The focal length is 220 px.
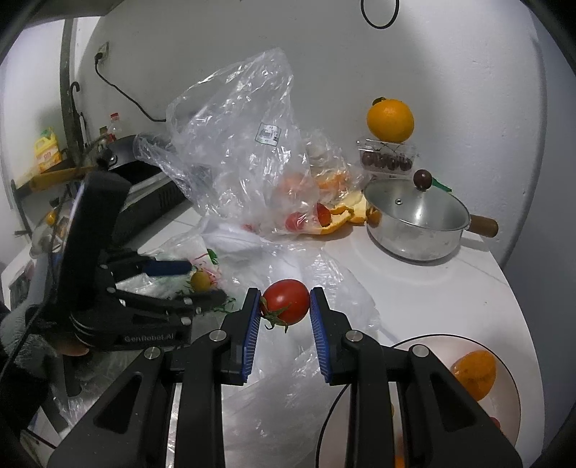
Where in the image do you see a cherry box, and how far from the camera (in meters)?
(387, 158), 0.387 meters

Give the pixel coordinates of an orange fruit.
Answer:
(473,374)

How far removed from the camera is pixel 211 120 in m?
0.26

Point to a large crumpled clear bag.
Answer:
(248, 151)

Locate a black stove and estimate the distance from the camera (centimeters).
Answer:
(144, 194), 32.2 centimeters

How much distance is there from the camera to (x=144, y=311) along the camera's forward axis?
0.11m

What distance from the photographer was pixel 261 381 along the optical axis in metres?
0.15

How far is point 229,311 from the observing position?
216 mm

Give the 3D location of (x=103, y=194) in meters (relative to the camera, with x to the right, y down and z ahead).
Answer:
(-0.090, -0.021, 0.083)

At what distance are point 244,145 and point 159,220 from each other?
0.25m

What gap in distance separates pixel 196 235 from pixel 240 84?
0.21 m

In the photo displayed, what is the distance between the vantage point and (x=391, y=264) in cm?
26.3

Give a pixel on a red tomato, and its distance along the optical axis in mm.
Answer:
(286, 301), 109 mm

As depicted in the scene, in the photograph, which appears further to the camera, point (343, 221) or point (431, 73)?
point (431, 73)

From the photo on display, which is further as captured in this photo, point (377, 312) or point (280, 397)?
point (377, 312)

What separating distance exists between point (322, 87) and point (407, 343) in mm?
525

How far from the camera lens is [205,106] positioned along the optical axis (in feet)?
0.80

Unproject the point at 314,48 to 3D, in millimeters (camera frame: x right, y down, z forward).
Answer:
(72, -441, 380)

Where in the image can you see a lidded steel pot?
(418, 220)

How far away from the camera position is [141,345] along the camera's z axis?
4.03 inches

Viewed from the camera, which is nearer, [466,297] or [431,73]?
[466,297]

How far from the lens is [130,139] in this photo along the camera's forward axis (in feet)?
1.36

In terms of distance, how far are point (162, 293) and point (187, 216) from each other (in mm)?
211
